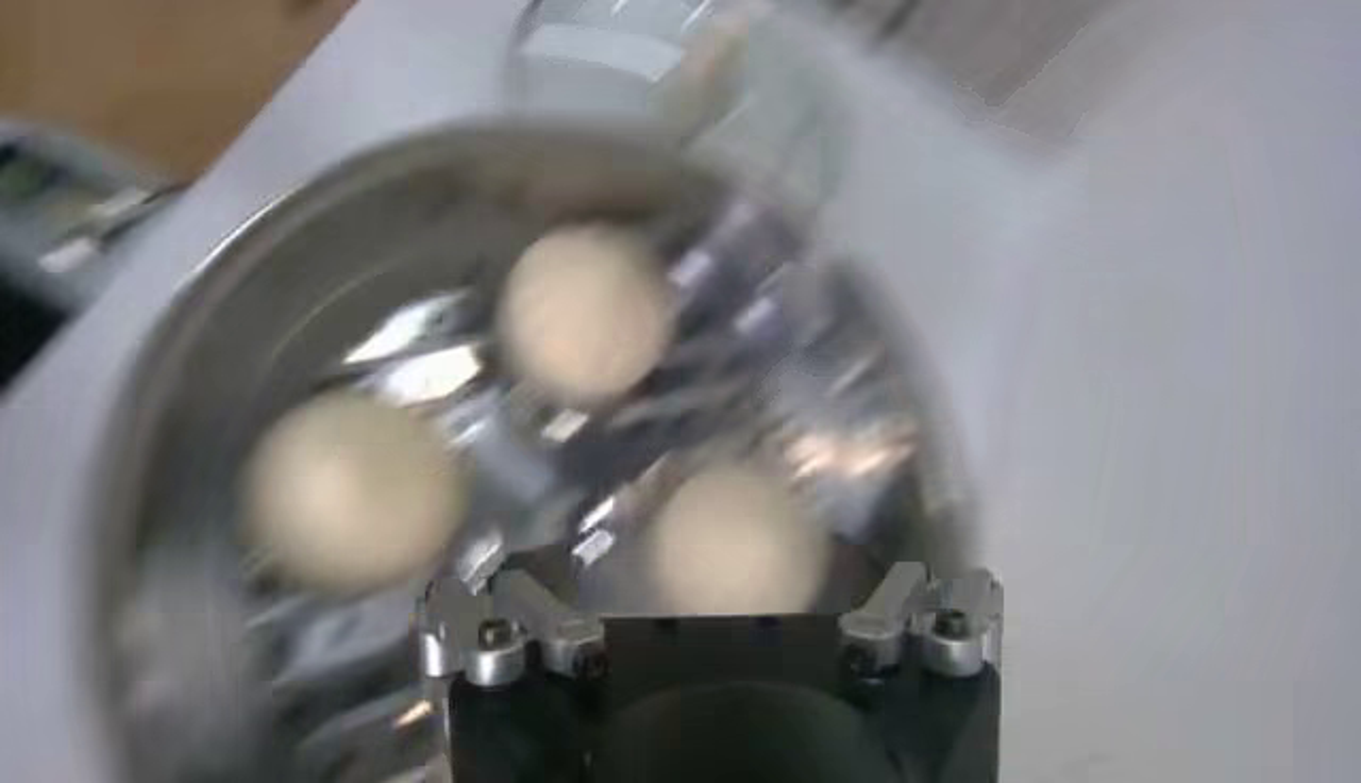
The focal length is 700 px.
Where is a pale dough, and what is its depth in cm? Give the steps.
Location: (356, 490)
Endpoints: (256, 449), (445, 543)
Span in pixels = √((445 − 256)² + (543 − 449)²) = 211 px
True span ≈ 7.1 cm
Distance from the camera = focal length × true span ÷ span in pixels = 700 × 7.1 ÷ 211 = 23.6 cm
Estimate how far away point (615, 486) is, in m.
0.305
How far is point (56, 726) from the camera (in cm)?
34.0
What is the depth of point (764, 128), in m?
0.594
